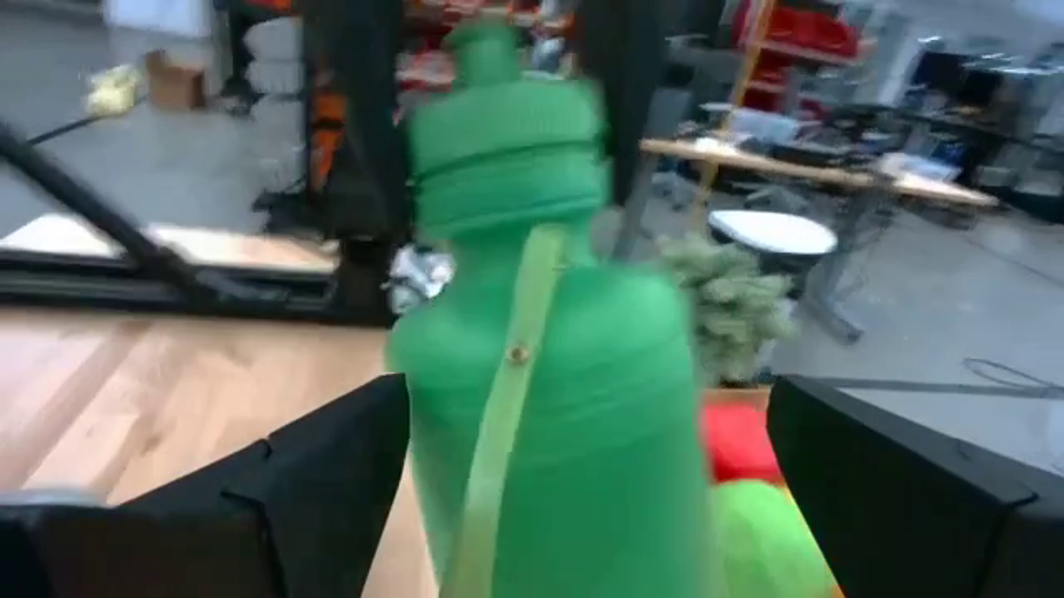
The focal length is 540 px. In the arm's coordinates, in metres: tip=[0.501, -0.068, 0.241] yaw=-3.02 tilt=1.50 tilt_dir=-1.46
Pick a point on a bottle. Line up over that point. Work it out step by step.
Bottle: at (604, 520)
Where the gripper would land: (587, 394)
Error right in the picture ≈ 0.007 m
Error up in the picture ≈ -0.009 m
Picture right, in the arm's axes = (cos(yaw), sin(yaw)) = (cos(-3.02), sin(-3.02)) = (-0.993, -0.121)
Picture up, in the arm's axes = (-sin(yaw), cos(yaw)) = (0.121, -0.993)
Move = error right × picture right + error up × picture up = 0.007 × (-0.993, -0.121) + (-0.009) × (0.121, -0.993) = (-0.008, 0.008) m
Goal = tip + move = (0.501, -0.068) + (-0.008, 0.008) = (0.493, -0.060) m
Length of the move = √((-0.008)² + 0.008²) = 0.011 m
Already lined up (within 0.02 m)? 0.011 < 0.02, so yes
